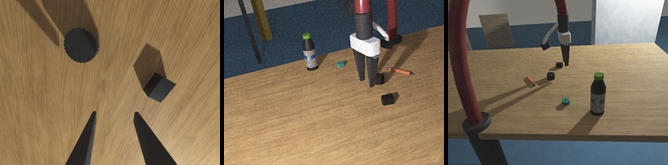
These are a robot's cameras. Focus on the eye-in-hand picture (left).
Depth of the cap @ column 80, row 45 from the viewer, in cm? Answer: 10
Could you check if pixel column 39, row 75 is closer to the camera than 11 centimeters? True or false? Answer: false
Need depth of pixel column 24, row 41 from the camera. Use cm. Answer: 13
How far is the block @ column 158, row 87 located from the cap @ column 80, row 45, in cm? Answer: 12
What's the distance to the block @ column 158, row 87 from the camera position, in cm? Answer: 13
Give me the depth of pixel column 106, row 151. Use cm. Answer: 22
Along the viewing direction, how far away is pixel column 215, row 56, in cm? Answer: 14
